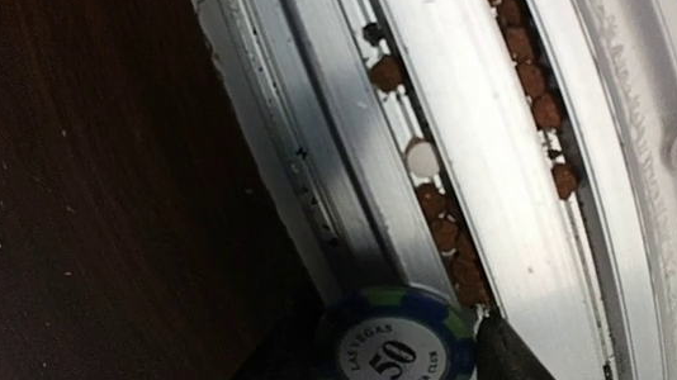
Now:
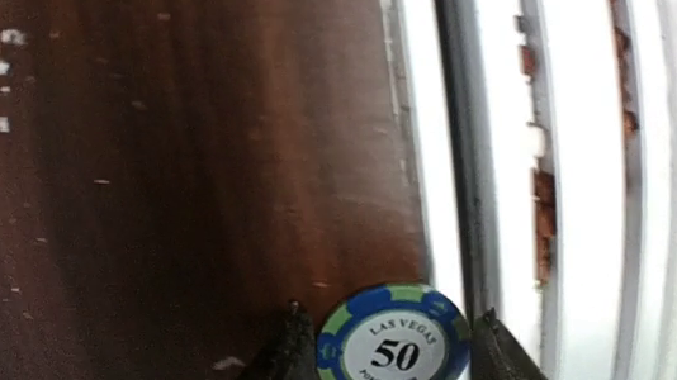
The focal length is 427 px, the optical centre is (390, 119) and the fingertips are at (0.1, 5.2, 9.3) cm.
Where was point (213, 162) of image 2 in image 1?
[133, 246]
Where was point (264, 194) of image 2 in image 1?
[176, 266]
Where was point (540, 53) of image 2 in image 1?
[402, 58]
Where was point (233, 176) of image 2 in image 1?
[150, 255]
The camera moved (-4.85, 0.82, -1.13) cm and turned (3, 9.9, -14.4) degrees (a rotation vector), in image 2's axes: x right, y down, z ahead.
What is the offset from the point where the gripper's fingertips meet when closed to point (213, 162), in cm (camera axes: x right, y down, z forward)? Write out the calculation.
Same point in image 1: (133, 246)
Lens distortion: too large to triangulate
Estimated depth ≈ 9.0 cm
Right of the camera ≈ -4.0 cm
Down from the camera ≈ 1.0 cm
From the fingertips = (right, down, depth) − fingertips = (-4.0, 1.0, 9.0) − (0.1, 5.2, 9.3) = (-4.1, -4.2, -0.3) cm
Between the fingers? no
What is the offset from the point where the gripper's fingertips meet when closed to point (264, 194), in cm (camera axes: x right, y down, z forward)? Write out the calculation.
Same point in image 1: (176, 266)
Lens distortion: too large to triangulate
Estimated depth ≈ 9.2 cm
Right of the camera = (x − centre x) × depth / focal length = (264 − 390) × 9.2 / 427 = -2.7 cm
Down from the camera = (y − centre y) × depth / focal length = (194 − 119) × 9.2 / 427 = 1.6 cm
From the fingertips = (right, down, depth) − fingertips = (-2.7, 1.6, 9.2) − (0.1, 5.2, 9.3) = (-2.8, -3.6, -0.1) cm
Between the fingers? no
